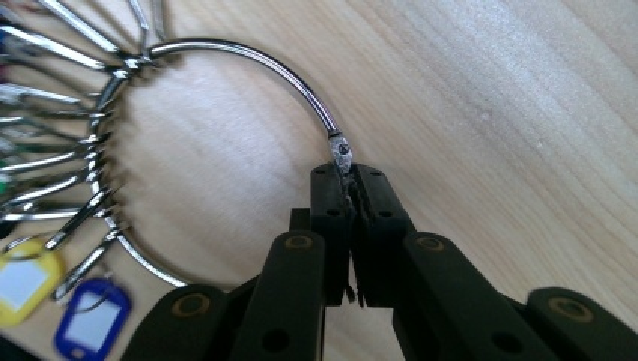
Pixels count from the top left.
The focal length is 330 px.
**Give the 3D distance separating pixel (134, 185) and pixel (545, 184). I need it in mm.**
145

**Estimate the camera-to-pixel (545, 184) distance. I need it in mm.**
112

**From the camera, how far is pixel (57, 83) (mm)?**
107

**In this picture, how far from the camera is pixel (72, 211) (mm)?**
118

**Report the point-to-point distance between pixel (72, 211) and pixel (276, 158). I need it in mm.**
77

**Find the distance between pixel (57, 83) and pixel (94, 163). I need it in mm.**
28

